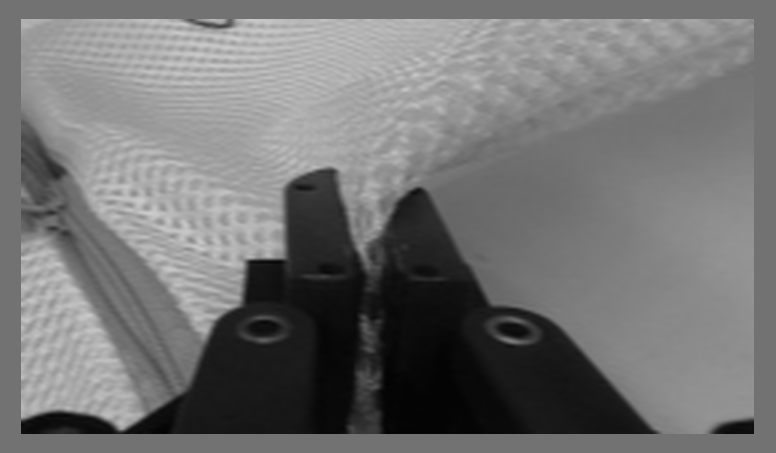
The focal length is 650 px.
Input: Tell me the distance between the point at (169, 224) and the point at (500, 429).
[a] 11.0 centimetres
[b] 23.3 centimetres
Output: a
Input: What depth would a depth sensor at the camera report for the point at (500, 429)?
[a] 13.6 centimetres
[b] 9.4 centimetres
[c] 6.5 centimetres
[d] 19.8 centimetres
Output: c
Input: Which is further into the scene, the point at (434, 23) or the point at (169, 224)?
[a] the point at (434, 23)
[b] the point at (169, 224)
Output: a
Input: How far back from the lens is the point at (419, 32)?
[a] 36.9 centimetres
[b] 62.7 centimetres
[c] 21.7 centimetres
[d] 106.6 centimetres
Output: c
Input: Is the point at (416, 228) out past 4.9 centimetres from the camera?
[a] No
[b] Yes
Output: b
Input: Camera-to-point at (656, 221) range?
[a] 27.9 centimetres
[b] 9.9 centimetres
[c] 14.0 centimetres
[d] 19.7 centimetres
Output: d
